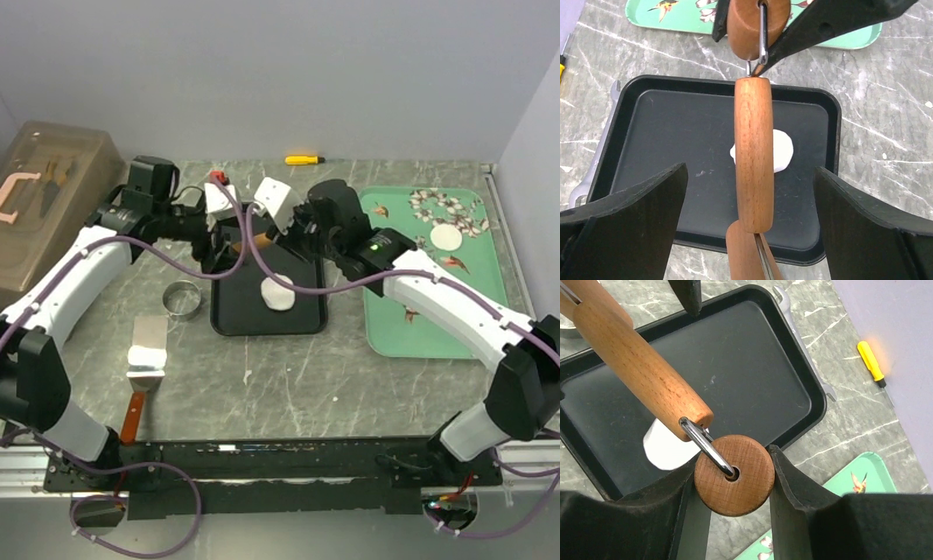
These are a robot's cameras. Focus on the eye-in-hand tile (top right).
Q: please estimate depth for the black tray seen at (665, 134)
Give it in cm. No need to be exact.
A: 41
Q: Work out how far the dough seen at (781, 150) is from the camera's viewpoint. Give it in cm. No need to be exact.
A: 36
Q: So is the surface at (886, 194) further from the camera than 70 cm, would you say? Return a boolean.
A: False
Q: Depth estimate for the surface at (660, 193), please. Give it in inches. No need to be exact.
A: 4
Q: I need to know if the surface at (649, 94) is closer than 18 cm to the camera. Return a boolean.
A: False
